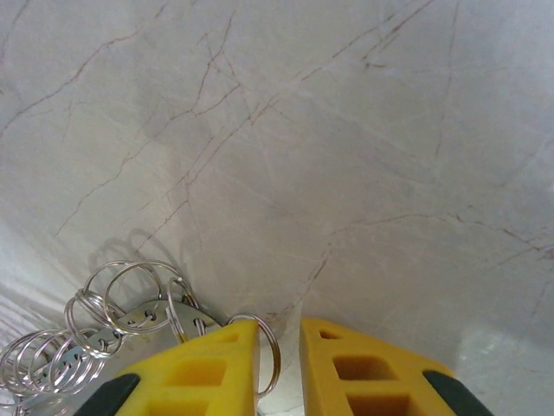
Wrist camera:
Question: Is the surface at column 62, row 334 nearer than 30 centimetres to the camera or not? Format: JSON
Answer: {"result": true}

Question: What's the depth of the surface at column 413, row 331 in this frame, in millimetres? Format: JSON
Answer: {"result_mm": 81}

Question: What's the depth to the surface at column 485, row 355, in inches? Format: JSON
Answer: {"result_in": 3}

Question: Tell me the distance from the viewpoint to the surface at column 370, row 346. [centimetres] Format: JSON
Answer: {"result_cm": 7}

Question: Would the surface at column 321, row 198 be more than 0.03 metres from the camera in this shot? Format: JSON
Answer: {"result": true}

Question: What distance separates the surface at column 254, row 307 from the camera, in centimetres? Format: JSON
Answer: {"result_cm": 10}

